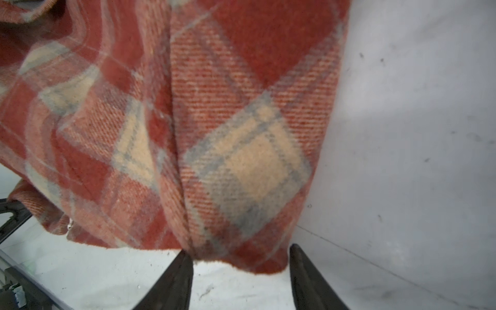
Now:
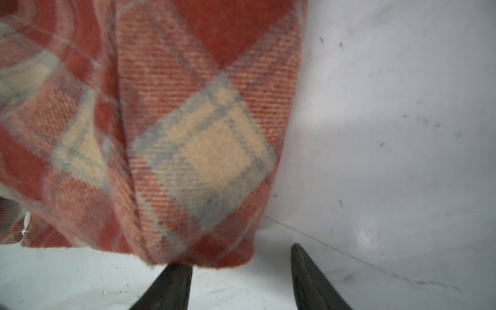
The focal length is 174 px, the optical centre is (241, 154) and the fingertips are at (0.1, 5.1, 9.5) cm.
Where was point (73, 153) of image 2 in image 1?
[127, 157]
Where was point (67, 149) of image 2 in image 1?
[122, 154]
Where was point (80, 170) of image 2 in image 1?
[134, 172]
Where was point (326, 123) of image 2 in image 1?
[366, 136]
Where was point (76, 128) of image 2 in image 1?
[126, 136]
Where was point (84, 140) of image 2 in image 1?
[134, 146]
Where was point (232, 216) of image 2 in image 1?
[270, 225]
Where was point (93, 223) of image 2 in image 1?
[145, 217]
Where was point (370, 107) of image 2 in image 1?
[413, 122]
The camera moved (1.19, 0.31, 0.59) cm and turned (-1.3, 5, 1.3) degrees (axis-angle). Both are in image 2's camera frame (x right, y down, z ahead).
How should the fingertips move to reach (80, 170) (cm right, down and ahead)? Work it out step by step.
Same point in image 1: (134, 172)
Lens distortion: small
With the camera's turn undone = (134, 172) rotated by (1.3, -5, -1.3) degrees = (113, 172)
Disparity in x = 113 − 80 = 33 px
Pixels from centre = 113 − 241 = -128 px
Depth = (focal length × move right − pixels from centre × move ahead) / disparity = (174 × 1.19 − (-128) × 0.59) / 33 = (207.06 − (-75.52)) / 33 = 282.58 / 33 = 8.6 cm
Right of the camera = (x − centre x) × depth / focal length = (80 − 241) × 8.6 / 174 = -8.0 cm
Down from the camera = (y − centre y) × depth / focal length = (170 − 154) × 8.6 / 174 = 0.8 cm
Offset = (right, down, depth) − fingertips = (-8.0, 0.8, 8.6) − (0.1, 5.1, 9.5) = (-8.1, -4.3, -0.9) cm
Between the fingers? no
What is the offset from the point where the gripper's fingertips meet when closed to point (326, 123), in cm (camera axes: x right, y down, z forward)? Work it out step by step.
Same point in image 1: (366, 136)
Lens distortion: small
With the camera's turn undone = (366, 136) rotated by (1.3, -5, -1.3) degrees = (344, 131)
Disparity in x = 344 − 326 = 18 px
Pixels from centre = 344 − 241 = 103 px
Depth = (focal length × move right − pixels from centre × move ahead) / disparity = (174 × 1.19 − 103 × 0.59) / 18 = (207.06 − 60.77) / 18 = 146.29 / 18 = 8.1 cm
Right of the camera = (x − centre x) × depth / focal length = (326 − 241) × 8.1 / 174 = 4.0 cm
Down from the camera = (y − centre y) × depth / focal length = (123 − 154) × 8.1 / 174 = -1.4 cm
Offset = (right, down, depth) − fingertips = (4.0, -1.4, 8.1) − (0.1, 5.1, 9.5) = (3.9, -6.5, -1.4) cm
Between the fingers? no
